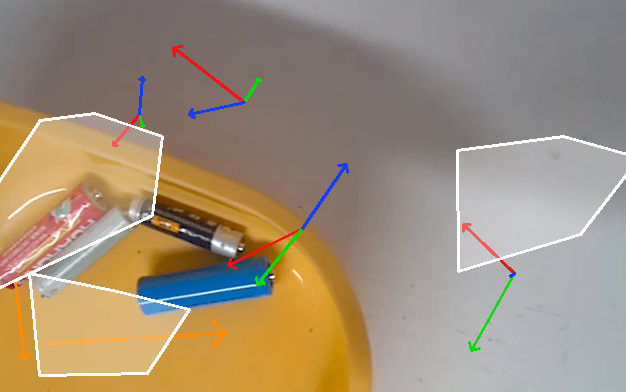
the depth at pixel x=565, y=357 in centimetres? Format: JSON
{"estimate_cm": 19.0}
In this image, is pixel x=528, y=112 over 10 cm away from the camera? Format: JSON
{"estimate": true}
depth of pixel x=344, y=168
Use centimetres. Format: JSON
{"estimate_cm": 19.9}
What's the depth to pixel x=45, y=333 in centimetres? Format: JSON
{"estimate_cm": 19.8}
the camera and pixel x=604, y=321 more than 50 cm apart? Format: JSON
{"estimate": false}
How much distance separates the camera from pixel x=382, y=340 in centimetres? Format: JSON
{"estimate_cm": 19.4}
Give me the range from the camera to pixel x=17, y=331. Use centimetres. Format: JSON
{"estimate_cm": 19.9}
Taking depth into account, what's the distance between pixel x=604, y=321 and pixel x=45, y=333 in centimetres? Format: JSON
{"estimate_cm": 21.4}
